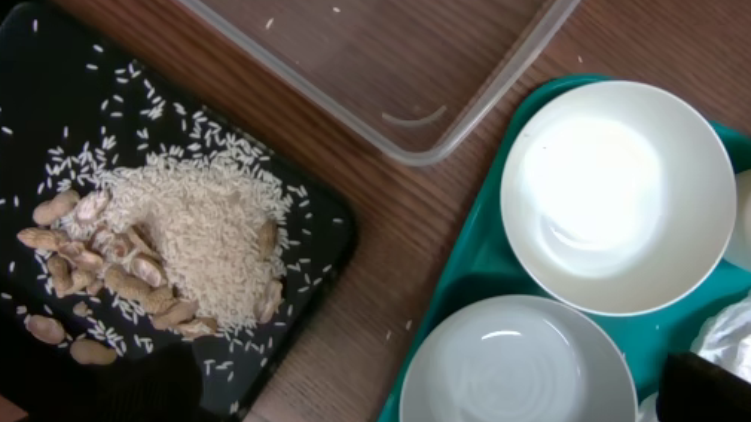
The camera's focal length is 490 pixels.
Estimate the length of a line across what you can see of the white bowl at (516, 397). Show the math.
True span ~ 11.4 cm
Edge pixels: (405, 380), (631, 380)
Span in pixels = 631 - 405 = 226 px
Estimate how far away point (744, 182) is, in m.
0.251
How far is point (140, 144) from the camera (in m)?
0.288
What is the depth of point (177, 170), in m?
0.285
